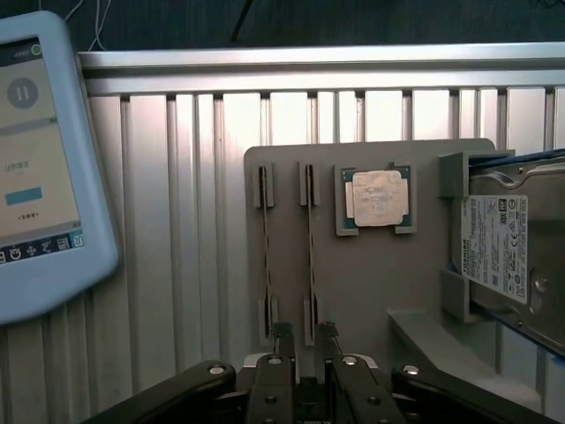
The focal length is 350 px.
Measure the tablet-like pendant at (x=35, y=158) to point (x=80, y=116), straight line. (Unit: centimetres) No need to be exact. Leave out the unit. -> 5
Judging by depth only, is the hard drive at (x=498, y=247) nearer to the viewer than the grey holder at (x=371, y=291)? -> Yes.
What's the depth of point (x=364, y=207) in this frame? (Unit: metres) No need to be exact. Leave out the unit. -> 0.27
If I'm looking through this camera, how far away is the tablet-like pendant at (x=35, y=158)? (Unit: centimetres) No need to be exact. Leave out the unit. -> 27
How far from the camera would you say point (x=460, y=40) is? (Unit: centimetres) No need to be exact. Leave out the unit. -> 108
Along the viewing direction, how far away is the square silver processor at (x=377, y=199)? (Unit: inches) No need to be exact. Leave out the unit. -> 11
